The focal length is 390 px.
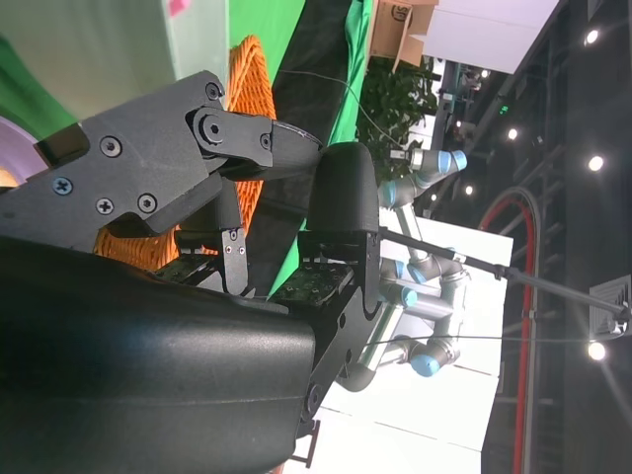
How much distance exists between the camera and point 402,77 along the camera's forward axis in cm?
361.9

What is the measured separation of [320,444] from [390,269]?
834mm

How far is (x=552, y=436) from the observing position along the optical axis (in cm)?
270.9

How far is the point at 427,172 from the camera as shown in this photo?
1279 millimetres

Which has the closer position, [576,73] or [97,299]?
[97,299]

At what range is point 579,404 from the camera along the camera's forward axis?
2529mm

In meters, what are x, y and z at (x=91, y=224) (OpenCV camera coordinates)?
(-0.053, -0.003, 0.087)

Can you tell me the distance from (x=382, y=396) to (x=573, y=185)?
2.879m

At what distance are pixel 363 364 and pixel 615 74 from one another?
3.345m

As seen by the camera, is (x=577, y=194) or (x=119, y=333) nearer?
(x=119, y=333)

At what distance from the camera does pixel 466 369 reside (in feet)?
5.556

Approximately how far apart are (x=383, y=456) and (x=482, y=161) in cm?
457.5

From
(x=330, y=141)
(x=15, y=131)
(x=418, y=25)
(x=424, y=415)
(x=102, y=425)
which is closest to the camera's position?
(x=102, y=425)

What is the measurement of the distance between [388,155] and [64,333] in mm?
1259

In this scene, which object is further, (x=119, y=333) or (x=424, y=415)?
(x=424, y=415)

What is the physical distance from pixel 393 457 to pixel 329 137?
1370 millimetres

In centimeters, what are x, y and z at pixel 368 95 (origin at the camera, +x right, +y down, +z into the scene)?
(45.8, -135.3, 367.8)

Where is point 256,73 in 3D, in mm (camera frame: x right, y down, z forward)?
(-71, -177, 416)

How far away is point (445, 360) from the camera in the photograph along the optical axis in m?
1.525

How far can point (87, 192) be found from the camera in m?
0.086

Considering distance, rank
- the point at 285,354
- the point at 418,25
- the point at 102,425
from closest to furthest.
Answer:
1. the point at 102,425
2. the point at 285,354
3. the point at 418,25

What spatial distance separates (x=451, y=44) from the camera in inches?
93.57

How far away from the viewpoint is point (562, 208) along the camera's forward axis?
3.728 metres
